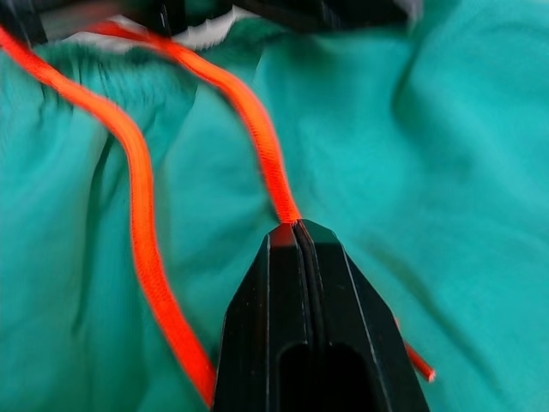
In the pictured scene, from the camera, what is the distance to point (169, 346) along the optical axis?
0.080 m

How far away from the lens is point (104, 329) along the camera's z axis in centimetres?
8.1

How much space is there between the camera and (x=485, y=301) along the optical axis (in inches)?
3.39

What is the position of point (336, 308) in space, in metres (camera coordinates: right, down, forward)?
(0.011, 0.019, 0.062)

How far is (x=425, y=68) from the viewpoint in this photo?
0.121m

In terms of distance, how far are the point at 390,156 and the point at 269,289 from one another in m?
0.069

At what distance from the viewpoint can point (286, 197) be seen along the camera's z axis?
100 mm

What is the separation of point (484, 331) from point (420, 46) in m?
0.098

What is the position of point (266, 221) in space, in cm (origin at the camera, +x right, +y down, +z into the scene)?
(-0.3, 0.5, 10.0)

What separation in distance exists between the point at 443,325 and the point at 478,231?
2.9 centimetres

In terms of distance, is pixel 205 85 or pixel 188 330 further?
pixel 205 85

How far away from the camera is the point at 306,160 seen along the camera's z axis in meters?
0.110

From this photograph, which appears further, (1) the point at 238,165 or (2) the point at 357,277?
(1) the point at 238,165

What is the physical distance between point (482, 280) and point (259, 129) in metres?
0.076

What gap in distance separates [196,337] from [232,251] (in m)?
0.025

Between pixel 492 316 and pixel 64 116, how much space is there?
139mm

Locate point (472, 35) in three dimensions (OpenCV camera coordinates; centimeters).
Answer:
(7.2, -6.1, 12.2)

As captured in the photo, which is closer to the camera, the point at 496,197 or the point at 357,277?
the point at 357,277

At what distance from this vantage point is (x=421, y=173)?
0.350 ft

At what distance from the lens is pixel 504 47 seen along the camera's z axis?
122 mm

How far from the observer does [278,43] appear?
126 millimetres
